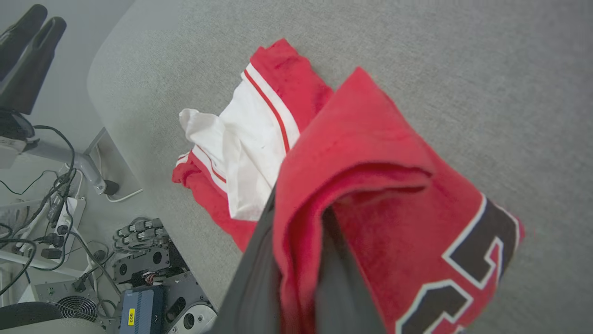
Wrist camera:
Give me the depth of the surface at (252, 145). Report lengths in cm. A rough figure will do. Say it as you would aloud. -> twenty centimetres
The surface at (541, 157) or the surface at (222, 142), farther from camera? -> the surface at (222, 142)
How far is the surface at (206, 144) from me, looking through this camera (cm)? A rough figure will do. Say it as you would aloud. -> twenty-one centimetres
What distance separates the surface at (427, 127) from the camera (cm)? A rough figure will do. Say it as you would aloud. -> seventeen centimetres
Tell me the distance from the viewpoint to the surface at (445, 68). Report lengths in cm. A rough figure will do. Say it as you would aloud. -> eighteen centimetres
